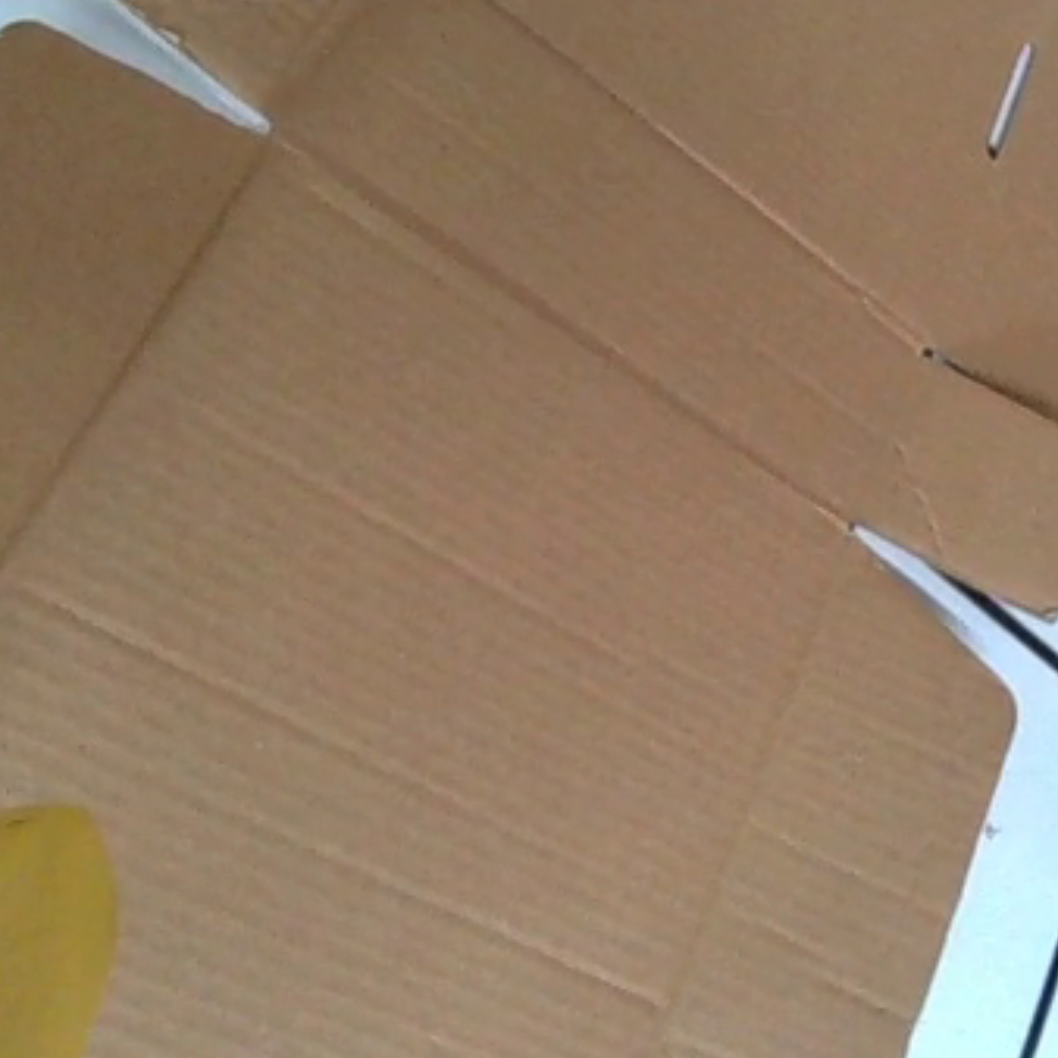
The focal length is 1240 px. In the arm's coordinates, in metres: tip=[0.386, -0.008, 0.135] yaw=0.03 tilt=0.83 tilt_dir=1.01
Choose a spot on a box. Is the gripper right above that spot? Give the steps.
Box: at (349, 493)
Where the gripper would land: (230, 760)
Offset right in the image ≈ 0.017 m
Offset up in the image ≈ 0.044 m
Image right, in the arm's axes = (cos(yaw), sin(yaw)) = (cos(0.03), sin(0.03)) = (1.000, 0.030)
Image up, in the arm's axes = (-sin(yaw), cos(yaw)) = (-0.030, 1.000)
Move = offset right × image right + offset up × image up = 0.017 × (1.000, 0.030) + 0.044 × (-0.030, 1.000) = (0.016, 0.045) m
Target = tip + move = (0.386, -0.008) + (0.016, 0.045) = (0.402, 0.037) m
Distance to move = √(0.016² + 0.045²) = 0.048 m
Lined up (within 0.02 m)? 0.048 ≥ 0.02, so no
